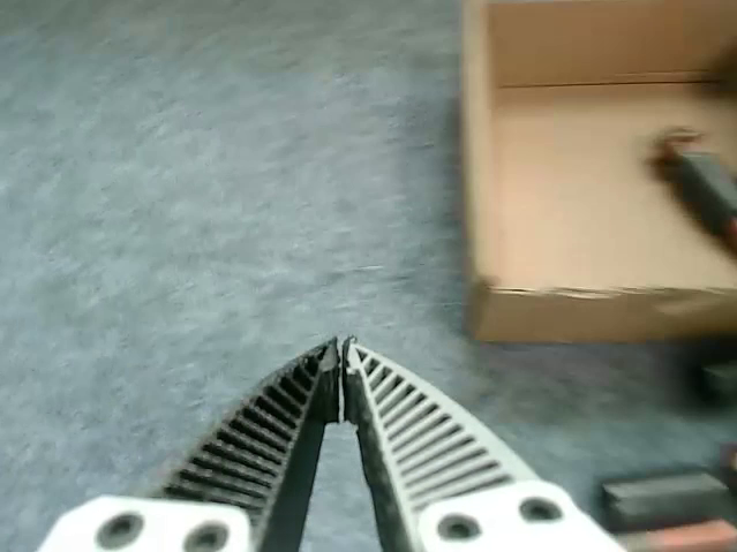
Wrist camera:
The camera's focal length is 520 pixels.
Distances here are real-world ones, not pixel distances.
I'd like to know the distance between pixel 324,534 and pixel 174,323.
112 millimetres

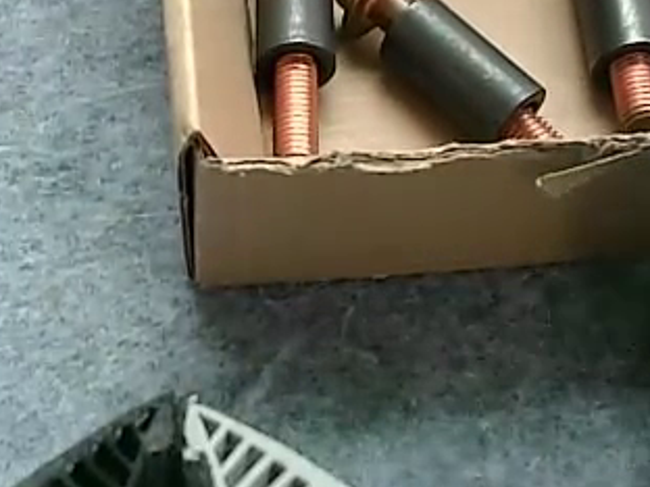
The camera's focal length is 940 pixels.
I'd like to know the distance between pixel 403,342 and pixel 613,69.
82 millimetres

